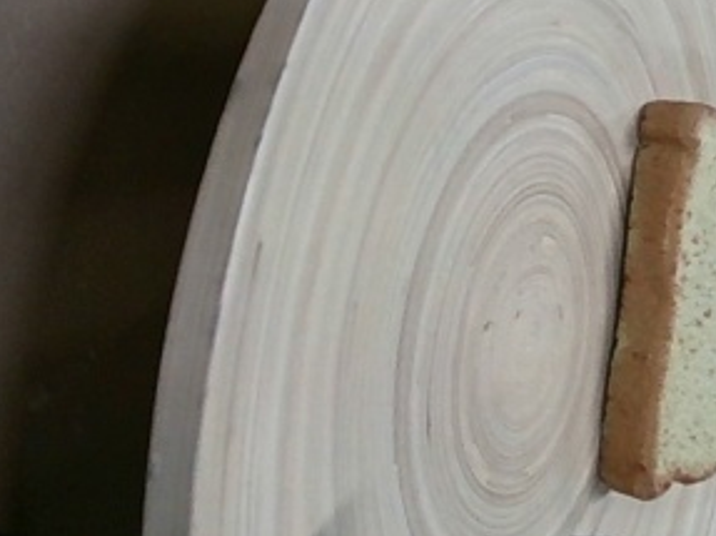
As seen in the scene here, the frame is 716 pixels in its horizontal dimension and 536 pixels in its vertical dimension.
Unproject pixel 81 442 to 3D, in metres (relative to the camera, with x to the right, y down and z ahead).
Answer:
(-0.045, 0.028, 0.158)

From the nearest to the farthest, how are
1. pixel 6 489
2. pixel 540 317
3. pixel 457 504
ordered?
pixel 6 489
pixel 457 504
pixel 540 317

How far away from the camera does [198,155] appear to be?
17.3 centimetres

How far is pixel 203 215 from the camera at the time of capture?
0.119m

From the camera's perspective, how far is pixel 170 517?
118 millimetres

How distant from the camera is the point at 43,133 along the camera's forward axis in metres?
0.145

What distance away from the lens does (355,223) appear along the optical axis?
0.173 metres

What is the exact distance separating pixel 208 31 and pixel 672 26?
0.555 feet

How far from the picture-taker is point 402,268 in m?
0.197

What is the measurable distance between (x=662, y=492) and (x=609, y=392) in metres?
0.032

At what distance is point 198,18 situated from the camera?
16.8cm

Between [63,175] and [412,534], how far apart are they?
4.45 inches

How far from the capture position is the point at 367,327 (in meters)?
0.186

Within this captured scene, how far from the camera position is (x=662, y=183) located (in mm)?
281

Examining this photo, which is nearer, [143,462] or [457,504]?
[143,462]

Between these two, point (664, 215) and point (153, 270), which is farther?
point (664, 215)

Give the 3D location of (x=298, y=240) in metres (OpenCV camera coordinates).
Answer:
(-0.009, -0.004, 0.146)

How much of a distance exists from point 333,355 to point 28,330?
0.053m

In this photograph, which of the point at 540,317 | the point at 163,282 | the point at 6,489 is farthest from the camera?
the point at 540,317

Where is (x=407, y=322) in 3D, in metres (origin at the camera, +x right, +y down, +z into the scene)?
(0.010, 0.011, 0.203)

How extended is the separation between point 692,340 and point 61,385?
0.654ft

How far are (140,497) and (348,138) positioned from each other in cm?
7.2

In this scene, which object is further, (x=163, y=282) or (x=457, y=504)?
(x=457, y=504)
